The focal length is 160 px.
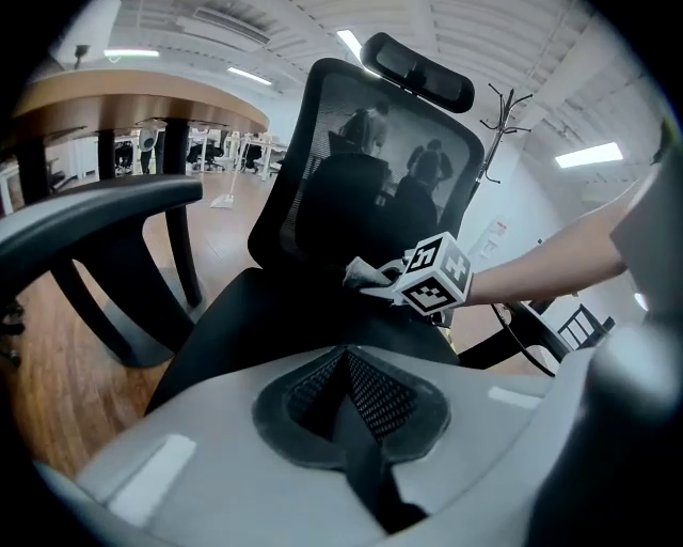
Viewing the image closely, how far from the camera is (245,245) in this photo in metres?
1.12

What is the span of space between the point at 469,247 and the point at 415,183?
320.4cm

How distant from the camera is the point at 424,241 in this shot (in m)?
0.22

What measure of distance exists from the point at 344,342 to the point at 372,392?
0.18 metres

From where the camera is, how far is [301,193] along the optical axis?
0.29 m

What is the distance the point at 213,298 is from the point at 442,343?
93.9cm

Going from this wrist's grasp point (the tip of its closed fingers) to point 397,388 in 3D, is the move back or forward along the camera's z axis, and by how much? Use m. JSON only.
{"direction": "back", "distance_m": 0.051}

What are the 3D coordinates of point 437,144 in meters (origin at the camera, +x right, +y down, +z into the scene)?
(0.234, -0.305, 0.302)

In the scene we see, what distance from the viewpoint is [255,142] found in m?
2.61

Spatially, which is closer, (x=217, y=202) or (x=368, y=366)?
(x=368, y=366)

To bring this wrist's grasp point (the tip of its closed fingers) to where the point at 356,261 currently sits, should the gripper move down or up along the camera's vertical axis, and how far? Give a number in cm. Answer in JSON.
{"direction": "up", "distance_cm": 6.8}

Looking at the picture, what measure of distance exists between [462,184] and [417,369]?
1.549ft

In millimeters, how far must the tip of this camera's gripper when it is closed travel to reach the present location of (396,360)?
39

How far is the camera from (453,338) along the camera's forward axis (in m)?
1.13

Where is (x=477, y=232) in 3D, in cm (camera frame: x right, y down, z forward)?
(251.6, -67.8, 242.6)

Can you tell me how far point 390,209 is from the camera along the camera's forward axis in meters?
0.33

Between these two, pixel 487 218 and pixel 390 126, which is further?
pixel 487 218

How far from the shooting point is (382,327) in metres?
0.31

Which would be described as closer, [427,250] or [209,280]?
[427,250]

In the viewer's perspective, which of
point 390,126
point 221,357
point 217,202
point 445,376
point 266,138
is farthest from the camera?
point 266,138

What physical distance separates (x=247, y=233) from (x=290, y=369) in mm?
1456

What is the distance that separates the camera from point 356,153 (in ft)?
0.94

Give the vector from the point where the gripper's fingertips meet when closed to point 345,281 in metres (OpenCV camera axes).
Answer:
(-0.001, -0.028, 0.219)

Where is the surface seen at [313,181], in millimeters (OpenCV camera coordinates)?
(-55, -170, 286)

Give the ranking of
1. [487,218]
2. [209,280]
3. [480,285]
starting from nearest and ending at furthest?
[480,285] → [209,280] → [487,218]

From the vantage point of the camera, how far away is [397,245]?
1.157 ft

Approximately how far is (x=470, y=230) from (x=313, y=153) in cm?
332.6
